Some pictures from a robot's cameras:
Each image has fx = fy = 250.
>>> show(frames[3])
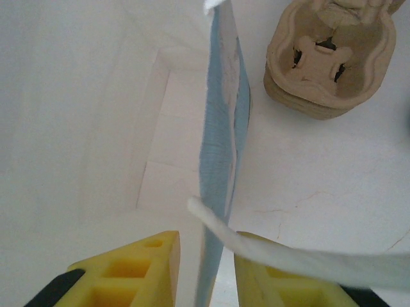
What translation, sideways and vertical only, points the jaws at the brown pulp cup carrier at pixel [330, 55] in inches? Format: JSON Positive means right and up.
{"right_in": 5, "up_in": 2}
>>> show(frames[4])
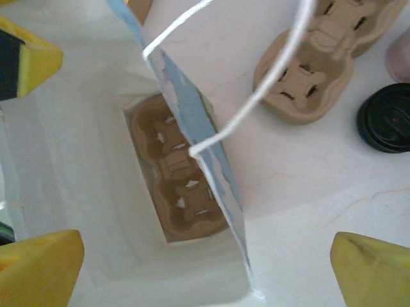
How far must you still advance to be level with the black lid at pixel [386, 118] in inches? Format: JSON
{"estimate_in": 10}
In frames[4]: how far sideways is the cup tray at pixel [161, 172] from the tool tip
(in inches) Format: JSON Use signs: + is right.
{"right_in": -3}
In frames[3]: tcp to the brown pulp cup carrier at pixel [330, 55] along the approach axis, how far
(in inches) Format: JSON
{"estimate_in": 9}
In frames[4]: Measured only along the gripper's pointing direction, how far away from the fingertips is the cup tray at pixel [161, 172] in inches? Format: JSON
{"estimate_in": 10}
